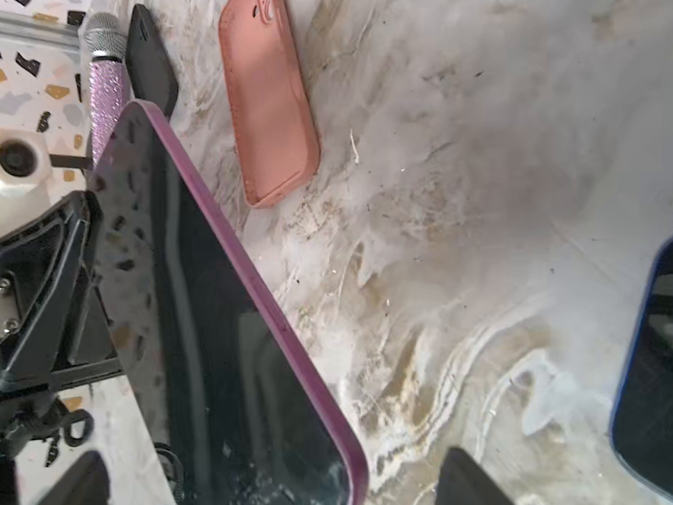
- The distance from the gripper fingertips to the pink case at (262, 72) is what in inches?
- 10.3 inches
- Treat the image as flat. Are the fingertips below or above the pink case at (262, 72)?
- below
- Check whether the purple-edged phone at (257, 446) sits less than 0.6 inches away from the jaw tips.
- no
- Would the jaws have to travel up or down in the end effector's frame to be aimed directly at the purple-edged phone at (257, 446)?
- down
